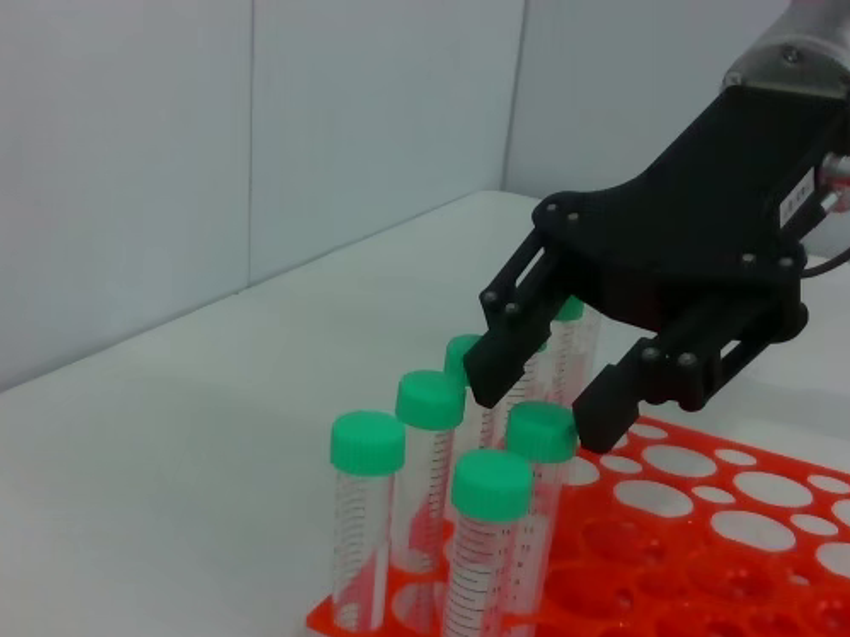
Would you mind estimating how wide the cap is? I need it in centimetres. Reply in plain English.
Best guess: 2.0 centimetres.
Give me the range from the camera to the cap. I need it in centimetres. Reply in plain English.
About 30.0 centimetres from the camera.
